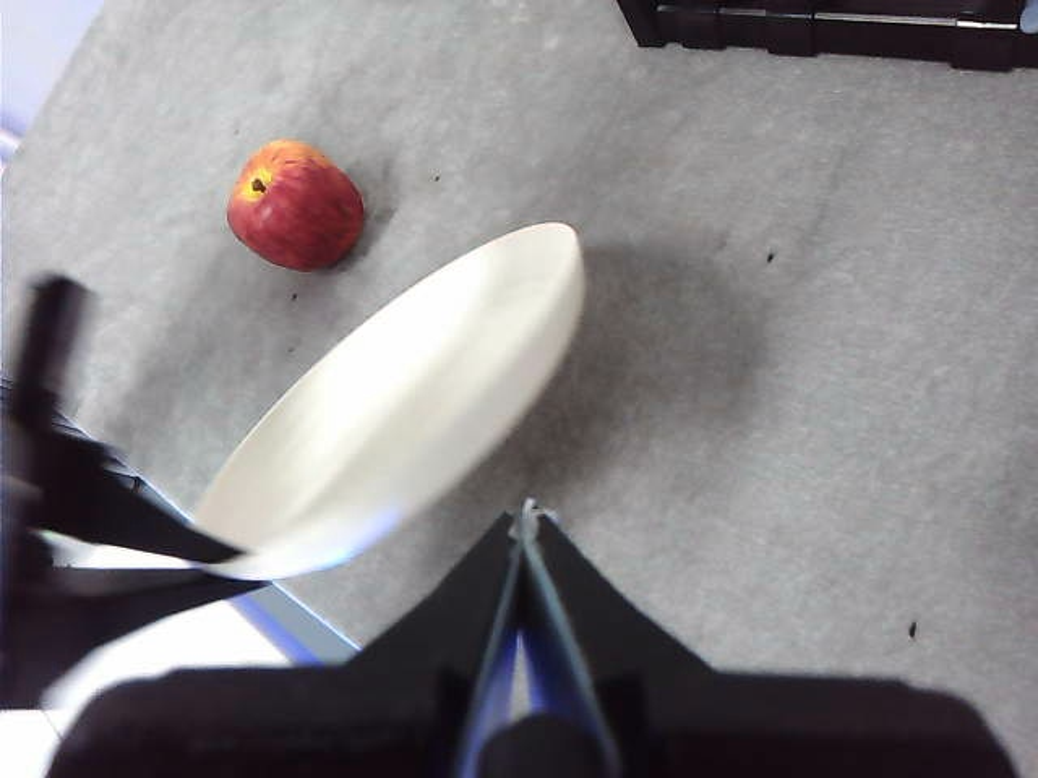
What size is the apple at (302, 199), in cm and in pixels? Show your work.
Real size ≈ 6.9 cm
Opposite edges: (255, 251), (334, 166)
Size in the image = √((334 - 255)² + (251 - 166)²) = 116 px
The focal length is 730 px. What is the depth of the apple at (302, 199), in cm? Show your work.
Depth = focal length · real size / size in the image = 730 · 6.9 / 116 = 43.4 cm
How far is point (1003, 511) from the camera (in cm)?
26.6
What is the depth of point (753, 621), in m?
0.293
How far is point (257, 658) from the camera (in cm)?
40.4
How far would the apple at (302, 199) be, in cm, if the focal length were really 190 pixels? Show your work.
Depth = focal length · real size / size in the image = 190 · 6.9 / 116 = 11.3 cm
